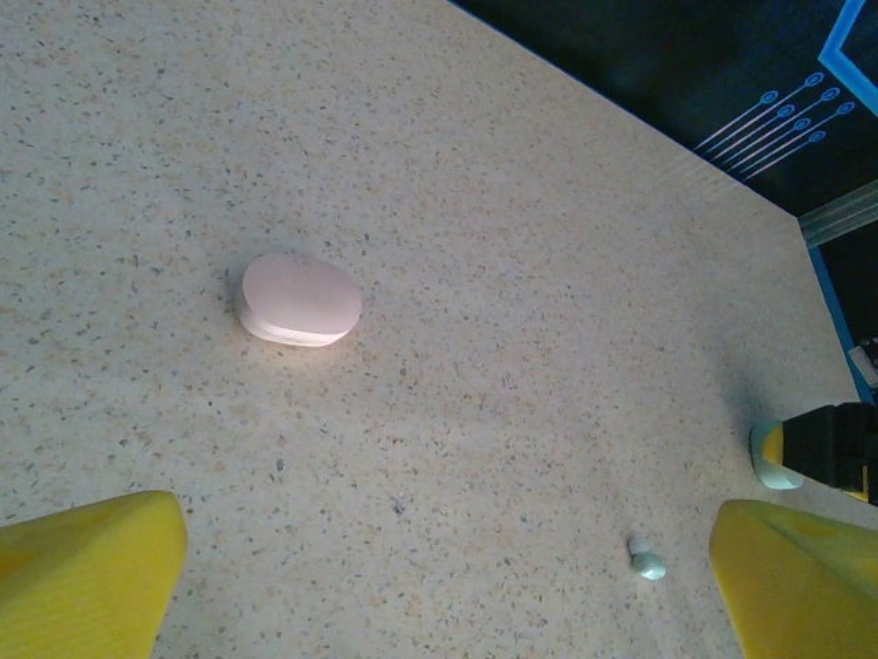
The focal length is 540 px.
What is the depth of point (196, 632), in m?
0.204
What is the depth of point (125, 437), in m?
0.214
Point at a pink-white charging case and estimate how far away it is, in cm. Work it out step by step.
Location: (303, 297)
Edges: (238, 293), (361, 306)
Span in pixels = √((361 - 238)² + (306 - 293)²) = 124 px
True span ≈ 5.9 cm
Depth = focal length × true span / span in pixels = 540 × 5.9 / 124 = 25.7 cm
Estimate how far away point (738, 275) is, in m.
0.583
